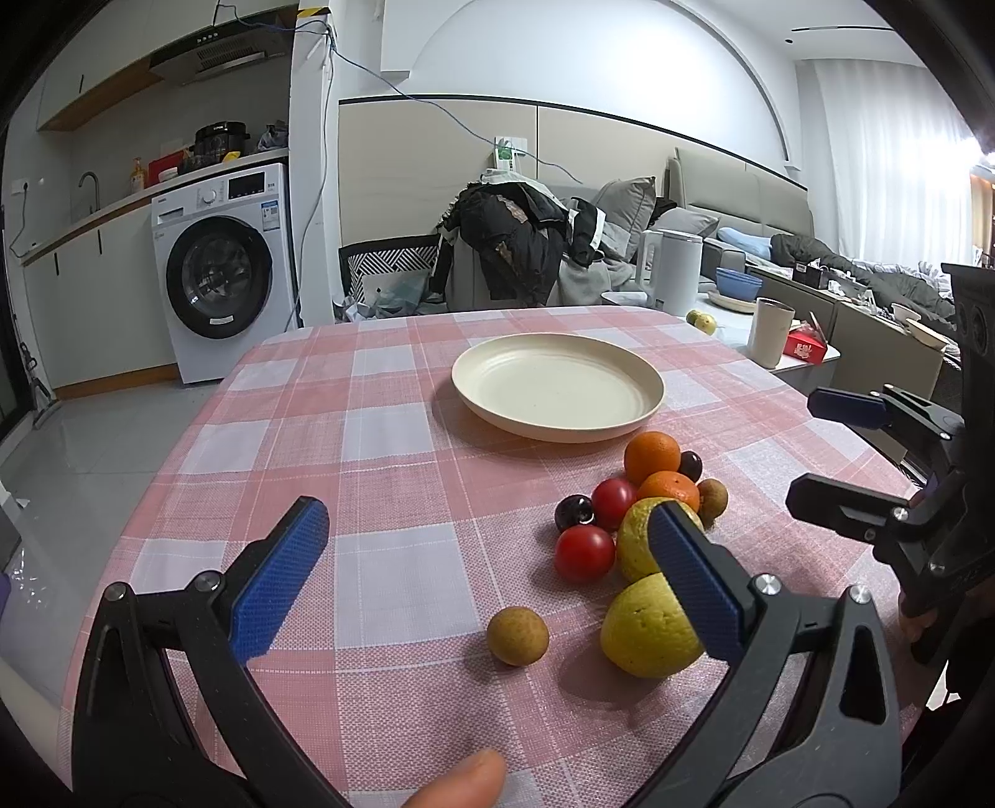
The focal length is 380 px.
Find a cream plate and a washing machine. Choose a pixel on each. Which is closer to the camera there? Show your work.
Cream plate: at (561, 388), depth ≈ 36.6 cm
Washing machine: at (219, 231), depth ≈ 106.3 cm
Comparison: 36.6 < 106.3
Answer: cream plate
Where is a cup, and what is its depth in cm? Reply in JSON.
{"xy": [772, 321], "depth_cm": 60.3}
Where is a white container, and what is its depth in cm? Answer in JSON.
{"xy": [671, 253], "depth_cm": 87.1}
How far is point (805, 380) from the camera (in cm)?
70.4
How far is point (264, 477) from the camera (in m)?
0.250
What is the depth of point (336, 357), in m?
0.447
